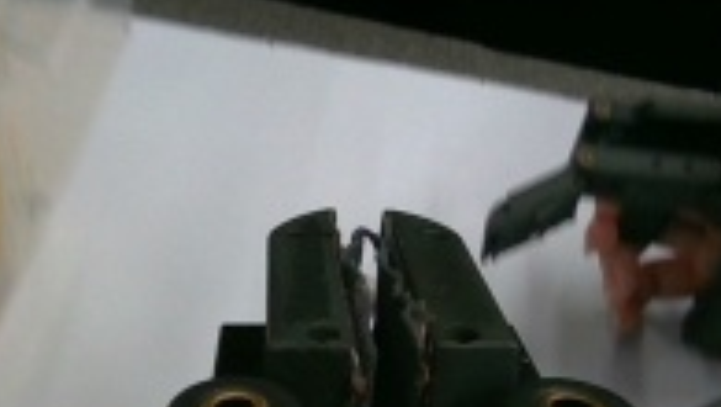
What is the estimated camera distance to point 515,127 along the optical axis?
46.5 centimetres

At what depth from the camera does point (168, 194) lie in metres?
0.388

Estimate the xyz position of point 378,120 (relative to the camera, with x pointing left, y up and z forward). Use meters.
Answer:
(-0.009, 0.045, 0.451)

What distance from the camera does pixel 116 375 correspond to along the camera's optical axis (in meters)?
0.317

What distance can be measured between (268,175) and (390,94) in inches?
3.88

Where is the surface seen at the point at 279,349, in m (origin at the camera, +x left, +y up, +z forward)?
(0.008, -0.014, 0.077)

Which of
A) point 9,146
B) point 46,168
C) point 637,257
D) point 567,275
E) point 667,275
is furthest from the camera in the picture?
point 567,275

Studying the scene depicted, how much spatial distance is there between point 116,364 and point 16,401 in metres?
0.042

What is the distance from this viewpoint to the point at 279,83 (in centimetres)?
45.7

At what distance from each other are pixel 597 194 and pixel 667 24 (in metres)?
1.132

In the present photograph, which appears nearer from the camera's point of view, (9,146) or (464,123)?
(9,146)

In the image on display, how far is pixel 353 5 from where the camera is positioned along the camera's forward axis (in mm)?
1350

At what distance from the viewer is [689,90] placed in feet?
4.625

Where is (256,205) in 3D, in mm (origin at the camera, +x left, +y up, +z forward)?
(52, -1, 394)

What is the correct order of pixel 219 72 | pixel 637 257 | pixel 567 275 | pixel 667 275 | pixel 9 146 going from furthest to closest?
pixel 219 72, pixel 567 275, pixel 667 275, pixel 637 257, pixel 9 146

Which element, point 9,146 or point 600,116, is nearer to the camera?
point 9,146

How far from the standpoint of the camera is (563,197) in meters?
0.287

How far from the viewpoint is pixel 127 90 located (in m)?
0.431

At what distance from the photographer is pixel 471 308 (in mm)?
85

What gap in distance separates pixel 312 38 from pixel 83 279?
1048 millimetres

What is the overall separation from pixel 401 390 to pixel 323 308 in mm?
12

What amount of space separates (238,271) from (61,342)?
85mm

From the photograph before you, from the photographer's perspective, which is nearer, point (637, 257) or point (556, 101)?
point (637, 257)
